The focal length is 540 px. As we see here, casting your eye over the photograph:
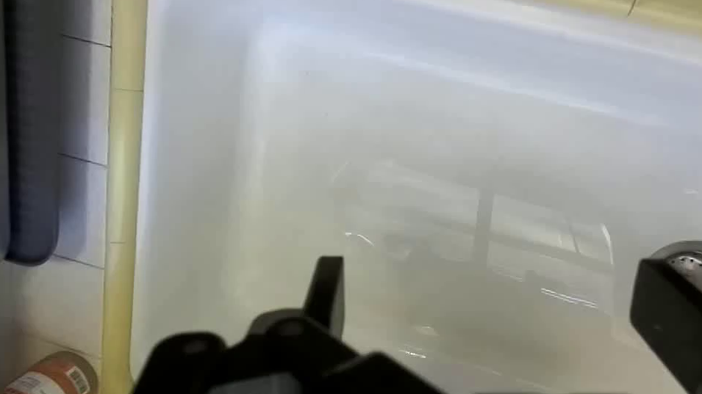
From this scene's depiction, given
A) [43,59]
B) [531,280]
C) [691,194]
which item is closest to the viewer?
[43,59]

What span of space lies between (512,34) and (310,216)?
12.92 inches

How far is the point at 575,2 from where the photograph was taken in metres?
0.464

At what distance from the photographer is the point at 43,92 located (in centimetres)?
50.4

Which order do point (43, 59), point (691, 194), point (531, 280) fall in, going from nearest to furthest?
point (43, 59) → point (691, 194) → point (531, 280)

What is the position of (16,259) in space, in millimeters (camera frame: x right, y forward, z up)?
(-320, 538, -61)

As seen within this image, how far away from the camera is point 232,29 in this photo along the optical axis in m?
0.613

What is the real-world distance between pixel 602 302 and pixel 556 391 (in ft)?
0.441

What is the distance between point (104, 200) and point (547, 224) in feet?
1.571

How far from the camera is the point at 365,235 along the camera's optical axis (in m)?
0.676

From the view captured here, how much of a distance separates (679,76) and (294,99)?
16.13 inches

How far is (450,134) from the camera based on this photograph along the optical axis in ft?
2.025

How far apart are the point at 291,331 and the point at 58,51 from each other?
1.639 ft

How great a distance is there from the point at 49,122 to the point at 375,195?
1.129 feet

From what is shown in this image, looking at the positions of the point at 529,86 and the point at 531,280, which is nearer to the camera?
the point at 529,86

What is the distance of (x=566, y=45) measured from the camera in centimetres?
49.2

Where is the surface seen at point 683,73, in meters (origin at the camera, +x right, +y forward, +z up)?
(0.309, 0.488, 0.115)

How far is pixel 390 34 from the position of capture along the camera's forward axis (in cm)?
60.5

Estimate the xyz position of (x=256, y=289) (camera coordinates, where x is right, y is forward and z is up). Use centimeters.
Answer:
(-12.7, 73.7, -12.6)

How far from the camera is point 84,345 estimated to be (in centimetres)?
61.0

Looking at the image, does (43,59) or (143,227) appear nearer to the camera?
(43,59)

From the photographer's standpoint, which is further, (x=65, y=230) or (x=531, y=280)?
(x=531, y=280)

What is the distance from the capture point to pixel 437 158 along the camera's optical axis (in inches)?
24.74
